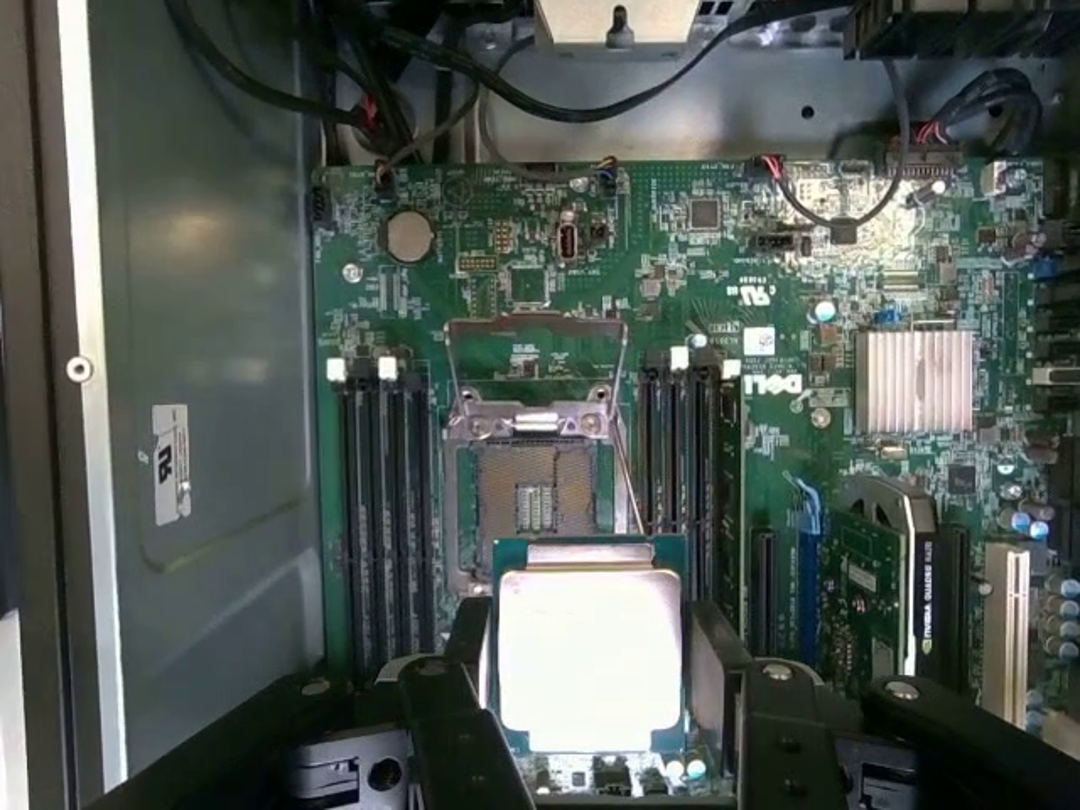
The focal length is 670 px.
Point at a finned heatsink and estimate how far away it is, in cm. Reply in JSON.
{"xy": [913, 375], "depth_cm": 27.0}
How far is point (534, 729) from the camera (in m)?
0.135
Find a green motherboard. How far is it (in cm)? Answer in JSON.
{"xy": [812, 361], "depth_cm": 28.0}
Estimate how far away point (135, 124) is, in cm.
15.8
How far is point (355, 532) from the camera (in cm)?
27.9
